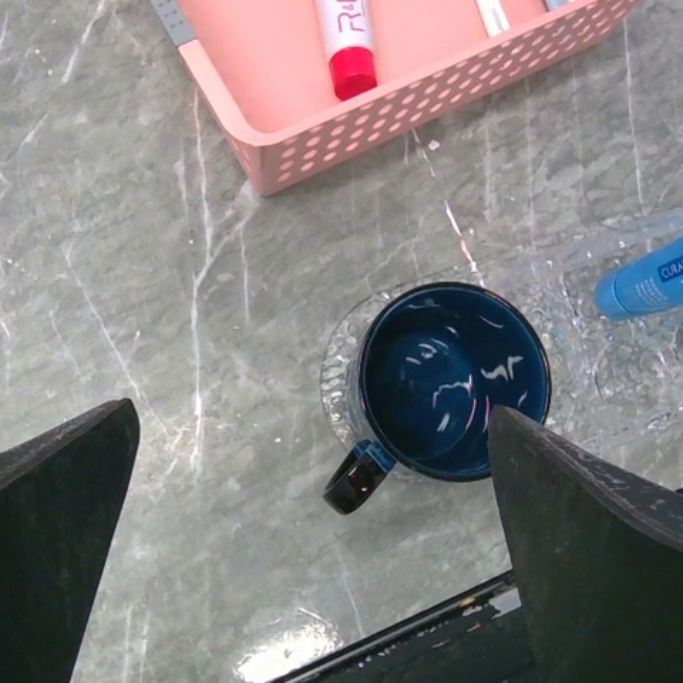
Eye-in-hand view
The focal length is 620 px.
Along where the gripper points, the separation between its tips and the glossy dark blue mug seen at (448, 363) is 12.9 centimeters.
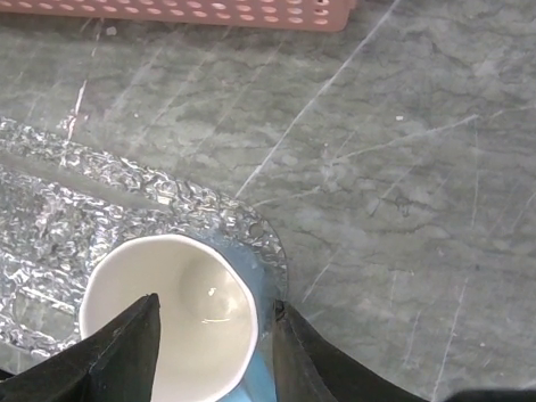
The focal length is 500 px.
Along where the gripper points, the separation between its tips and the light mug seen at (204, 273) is 11.3 centimeters.
